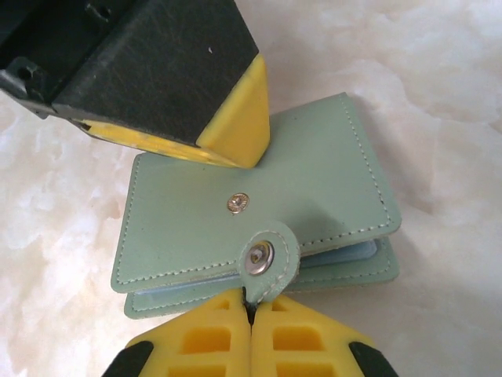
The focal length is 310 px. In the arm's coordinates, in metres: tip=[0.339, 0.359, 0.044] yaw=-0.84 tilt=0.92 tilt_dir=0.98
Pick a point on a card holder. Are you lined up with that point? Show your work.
Card holder: pixel (318, 181)
Where the gripper would land if it went straight down: (276, 313)
Gap right in the picture ≈ 0.023 m
Gap up in the picture ≈ 0.042 m
Picture right, in the arm's axes = (cos(yaw), sin(yaw)) = (cos(-0.84), sin(-0.84)) = (0.667, -0.745)
Picture up, in the arm's axes = (-sin(yaw), cos(yaw)) = (0.745, 0.667)
Move = gap right × picture right + gap up × picture up = 0.023 × (0.667, -0.745) + 0.042 × (0.745, 0.667) = (0.047, 0.011) m
New position = tip + move = (0.339, 0.359) + (0.047, 0.011) = (0.386, 0.370) m
Distance to move = √(0.047² + 0.011²) = 0.048 m
Lined up (within 0.02 m)? 0.048 ≥ 0.02, so no
